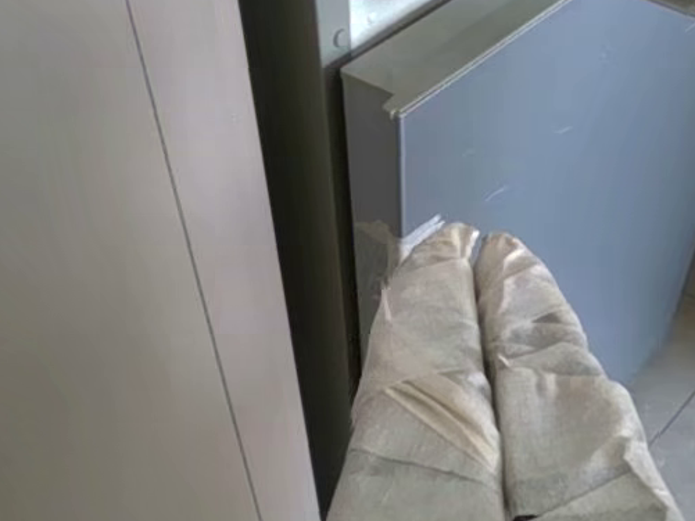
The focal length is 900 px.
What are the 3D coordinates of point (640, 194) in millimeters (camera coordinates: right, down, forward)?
(290, -66, 900)

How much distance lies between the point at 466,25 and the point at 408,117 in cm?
9.4

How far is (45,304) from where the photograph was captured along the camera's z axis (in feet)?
1.644

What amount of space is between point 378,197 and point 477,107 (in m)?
0.084

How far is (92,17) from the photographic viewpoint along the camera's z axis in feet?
1.434

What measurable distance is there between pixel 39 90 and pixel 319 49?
171 millimetres

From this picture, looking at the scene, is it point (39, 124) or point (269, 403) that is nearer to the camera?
point (39, 124)

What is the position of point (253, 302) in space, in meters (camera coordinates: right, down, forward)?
(-0.067, 0.029, 0.647)

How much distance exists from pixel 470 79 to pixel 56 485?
14.25 inches

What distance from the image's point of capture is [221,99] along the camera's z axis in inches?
20.81

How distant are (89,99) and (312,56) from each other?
0.143m

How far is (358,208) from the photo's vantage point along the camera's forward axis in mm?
607

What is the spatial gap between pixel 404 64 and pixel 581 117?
211mm

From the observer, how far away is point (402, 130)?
20.78 inches

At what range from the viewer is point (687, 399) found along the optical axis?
4.221 feet

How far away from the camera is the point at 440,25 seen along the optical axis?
578 mm

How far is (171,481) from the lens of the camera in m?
0.672

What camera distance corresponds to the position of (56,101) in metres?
0.444

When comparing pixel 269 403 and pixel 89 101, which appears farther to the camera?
pixel 269 403

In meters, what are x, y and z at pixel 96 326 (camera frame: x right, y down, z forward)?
(-0.146, 0.038, 0.537)
